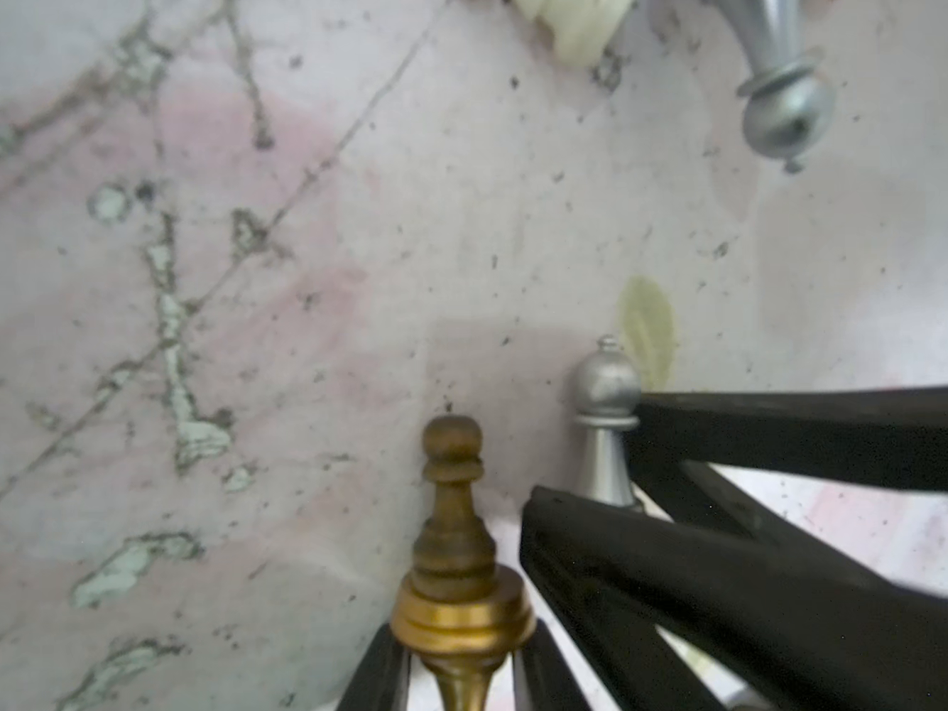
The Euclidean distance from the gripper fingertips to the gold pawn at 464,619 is 0.9 in.
